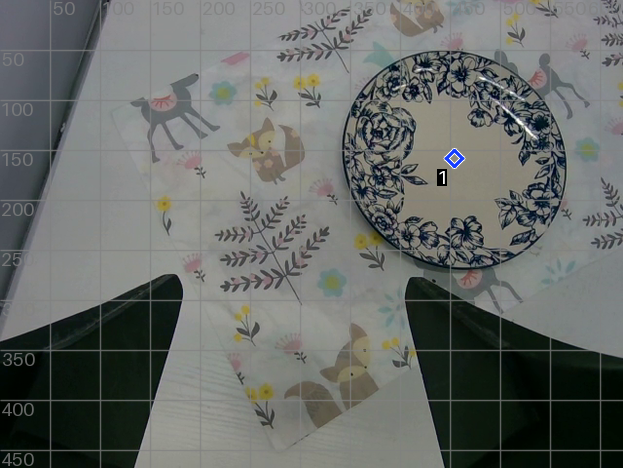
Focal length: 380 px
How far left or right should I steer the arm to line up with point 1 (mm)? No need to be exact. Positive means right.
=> 149
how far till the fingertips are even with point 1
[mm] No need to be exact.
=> 216
